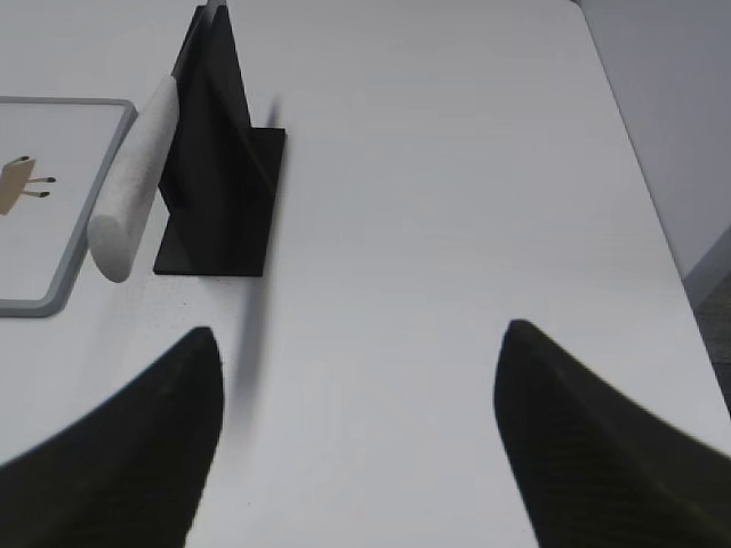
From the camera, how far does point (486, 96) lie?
0.525m

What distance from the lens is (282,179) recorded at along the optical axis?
462 millimetres

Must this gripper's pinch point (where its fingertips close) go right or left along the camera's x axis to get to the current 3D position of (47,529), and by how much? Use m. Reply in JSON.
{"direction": "left", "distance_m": 0.032}

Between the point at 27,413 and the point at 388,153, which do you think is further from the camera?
the point at 388,153

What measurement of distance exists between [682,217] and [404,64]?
0.937ft

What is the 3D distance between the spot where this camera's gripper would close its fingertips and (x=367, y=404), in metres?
0.239

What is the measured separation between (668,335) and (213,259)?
1.034ft

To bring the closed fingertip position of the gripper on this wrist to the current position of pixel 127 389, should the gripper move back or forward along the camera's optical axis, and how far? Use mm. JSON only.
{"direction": "back", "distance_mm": 30}

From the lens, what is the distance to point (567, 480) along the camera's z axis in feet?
0.291

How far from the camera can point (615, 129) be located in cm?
49.9

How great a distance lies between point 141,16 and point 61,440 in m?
0.614

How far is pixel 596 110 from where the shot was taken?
20.23 inches

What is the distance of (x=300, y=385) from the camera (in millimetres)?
357

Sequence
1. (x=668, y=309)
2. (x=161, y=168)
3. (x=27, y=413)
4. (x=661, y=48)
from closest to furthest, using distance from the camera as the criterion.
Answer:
(x=161, y=168), (x=27, y=413), (x=668, y=309), (x=661, y=48)

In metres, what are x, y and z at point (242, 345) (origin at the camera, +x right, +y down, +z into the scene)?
(-0.083, 0.061, 0.373)

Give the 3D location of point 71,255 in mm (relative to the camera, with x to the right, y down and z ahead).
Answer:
(-215, 1, 410)

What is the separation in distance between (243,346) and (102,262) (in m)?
0.141

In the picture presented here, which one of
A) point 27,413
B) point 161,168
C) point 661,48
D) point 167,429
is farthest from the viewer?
point 661,48

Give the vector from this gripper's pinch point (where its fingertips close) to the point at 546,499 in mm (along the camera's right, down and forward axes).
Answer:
(32, 17, -23)

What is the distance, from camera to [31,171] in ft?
1.502

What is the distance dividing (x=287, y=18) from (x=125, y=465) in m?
0.591

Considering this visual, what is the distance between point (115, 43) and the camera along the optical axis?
564 millimetres

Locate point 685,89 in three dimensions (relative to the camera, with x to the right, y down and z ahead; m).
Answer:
(0.237, -0.122, 0.421)

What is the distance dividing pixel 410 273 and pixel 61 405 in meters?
0.242

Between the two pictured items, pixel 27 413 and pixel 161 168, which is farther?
pixel 27 413

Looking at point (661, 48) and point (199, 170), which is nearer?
point (199, 170)

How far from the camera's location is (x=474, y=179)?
1.517ft
